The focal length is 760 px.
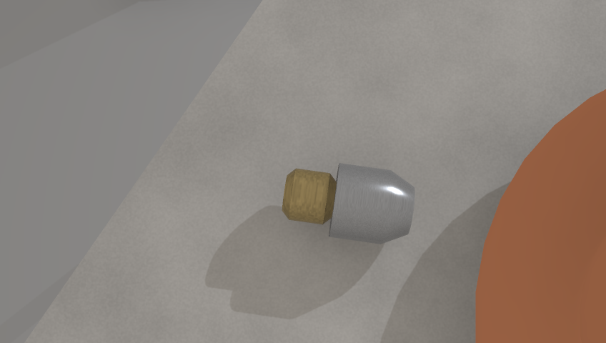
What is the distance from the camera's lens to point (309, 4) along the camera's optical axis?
0.24 m

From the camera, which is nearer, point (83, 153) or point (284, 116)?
point (284, 116)

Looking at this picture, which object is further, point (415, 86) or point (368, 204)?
point (415, 86)

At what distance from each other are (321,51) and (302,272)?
6.8 centimetres

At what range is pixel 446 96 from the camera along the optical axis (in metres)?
0.23

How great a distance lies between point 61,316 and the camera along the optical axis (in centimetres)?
21.8

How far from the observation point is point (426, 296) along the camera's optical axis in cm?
22.0

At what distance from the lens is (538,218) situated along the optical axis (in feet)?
0.69

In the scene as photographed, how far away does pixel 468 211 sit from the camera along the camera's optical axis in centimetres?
22.5

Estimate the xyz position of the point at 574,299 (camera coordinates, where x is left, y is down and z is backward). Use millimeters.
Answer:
(-76, 36, -215)

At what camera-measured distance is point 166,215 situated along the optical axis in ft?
0.73

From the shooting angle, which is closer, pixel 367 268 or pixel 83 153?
pixel 367 268

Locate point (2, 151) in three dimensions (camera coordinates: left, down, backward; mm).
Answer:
(205, -13, -520)

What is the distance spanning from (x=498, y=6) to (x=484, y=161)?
4.9 cm

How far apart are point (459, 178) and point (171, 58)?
1.136 feet

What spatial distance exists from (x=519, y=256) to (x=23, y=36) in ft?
1.42

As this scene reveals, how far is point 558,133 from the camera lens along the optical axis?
210mm

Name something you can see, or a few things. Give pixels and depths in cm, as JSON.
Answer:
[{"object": "plug", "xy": [351, 202], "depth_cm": 20.4}]
